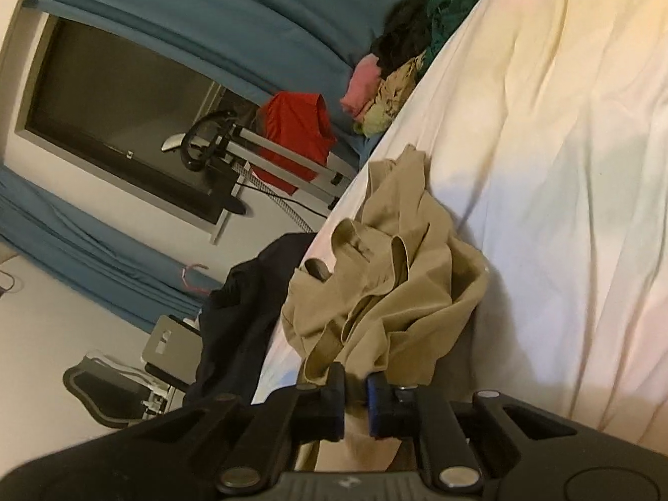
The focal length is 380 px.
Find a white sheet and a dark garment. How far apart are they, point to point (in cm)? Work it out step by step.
White sheet: pixel (581, 119), depth ≈ 22.5 cm
Dark garment: pixel (239, 314), depth ≈ 60.7 cm
Gap in the image plane ≈ 40.4 cm
Depth gap = 60.7 − 22.5 = 38.2 cm
Distance = √(gap in the image plane² + depth gap²) = √(40.4² + 38.2²) = 55.6 cm
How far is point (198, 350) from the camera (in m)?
1.47
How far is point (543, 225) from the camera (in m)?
0.23
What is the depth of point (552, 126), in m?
0.25
